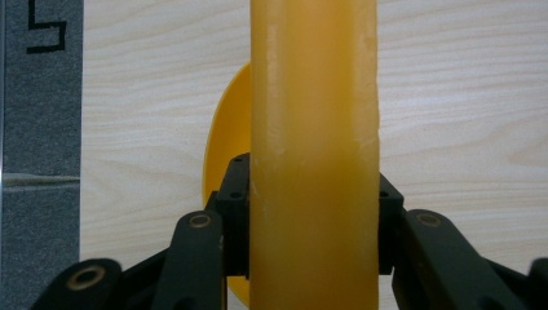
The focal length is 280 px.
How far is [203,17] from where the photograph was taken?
204 mm

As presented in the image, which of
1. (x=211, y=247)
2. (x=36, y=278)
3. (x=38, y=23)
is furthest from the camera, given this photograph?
(x=38, y=23)

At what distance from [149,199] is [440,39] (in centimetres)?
23.1

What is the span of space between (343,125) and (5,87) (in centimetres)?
127.2

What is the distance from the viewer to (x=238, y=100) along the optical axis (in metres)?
0.144

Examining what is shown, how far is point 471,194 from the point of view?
0.603ft

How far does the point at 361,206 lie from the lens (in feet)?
0.222

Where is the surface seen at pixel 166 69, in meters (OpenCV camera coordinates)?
(-0.077, -0.062, 0.200)

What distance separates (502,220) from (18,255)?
3.856 feet

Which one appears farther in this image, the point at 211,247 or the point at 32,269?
the point at 32,269

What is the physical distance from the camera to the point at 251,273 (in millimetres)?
74

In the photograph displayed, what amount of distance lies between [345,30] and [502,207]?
0.620ft

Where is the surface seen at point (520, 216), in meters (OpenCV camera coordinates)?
(0.161, 0.040, 0.182)

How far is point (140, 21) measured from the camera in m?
0.205

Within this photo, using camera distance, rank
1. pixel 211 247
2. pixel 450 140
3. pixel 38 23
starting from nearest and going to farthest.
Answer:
pixel 211 247, pixel 450 140, pixel 38 23

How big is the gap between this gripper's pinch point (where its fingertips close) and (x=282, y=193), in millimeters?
48

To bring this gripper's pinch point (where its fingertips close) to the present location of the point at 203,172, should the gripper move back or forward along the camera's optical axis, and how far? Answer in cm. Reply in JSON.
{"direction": "forward", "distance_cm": 1.9}

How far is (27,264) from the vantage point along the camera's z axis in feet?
2.779

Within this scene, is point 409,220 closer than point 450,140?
Yes

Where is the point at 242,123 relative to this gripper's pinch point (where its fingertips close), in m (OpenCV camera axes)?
(-0.027, -0.025, 0.037)

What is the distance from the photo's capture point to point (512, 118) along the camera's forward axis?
0.190 metres

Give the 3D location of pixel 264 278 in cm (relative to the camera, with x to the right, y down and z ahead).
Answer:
(-0.2, 3.1, 7.0)

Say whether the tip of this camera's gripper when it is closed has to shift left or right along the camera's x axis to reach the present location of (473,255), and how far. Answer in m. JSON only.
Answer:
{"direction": "right", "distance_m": 0.032}

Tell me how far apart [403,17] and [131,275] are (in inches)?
8.80

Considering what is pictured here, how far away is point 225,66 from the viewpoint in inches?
7.87

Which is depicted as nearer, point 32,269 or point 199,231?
point 199,231

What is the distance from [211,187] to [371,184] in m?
0.086
